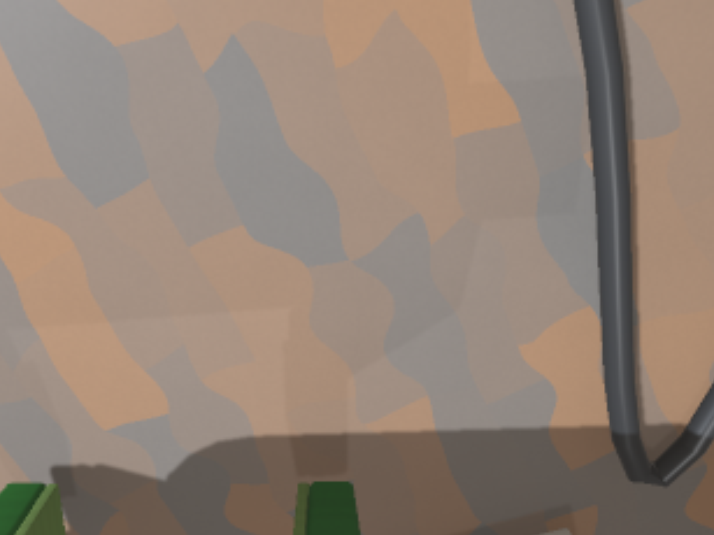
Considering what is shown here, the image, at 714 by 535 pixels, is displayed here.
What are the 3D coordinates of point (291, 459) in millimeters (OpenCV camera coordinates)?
(-11, 33, 130)

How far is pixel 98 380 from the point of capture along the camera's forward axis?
0.120 metres

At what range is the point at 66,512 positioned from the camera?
131mm

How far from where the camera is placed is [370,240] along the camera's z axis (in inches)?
4.49

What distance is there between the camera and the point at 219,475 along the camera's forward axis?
0.428ft

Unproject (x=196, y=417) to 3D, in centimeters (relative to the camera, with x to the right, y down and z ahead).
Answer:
(-2.6, 2.5, 12.5)

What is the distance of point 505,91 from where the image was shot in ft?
0.349

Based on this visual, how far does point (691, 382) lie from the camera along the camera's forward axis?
0.428 ft

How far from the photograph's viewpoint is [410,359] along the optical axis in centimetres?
12.4

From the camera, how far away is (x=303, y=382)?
0.124m

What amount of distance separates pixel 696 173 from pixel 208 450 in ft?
0.288

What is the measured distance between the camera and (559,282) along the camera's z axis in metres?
0.120

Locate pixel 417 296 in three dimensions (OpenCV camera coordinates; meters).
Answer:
(0.009, 0.005, 0.119)
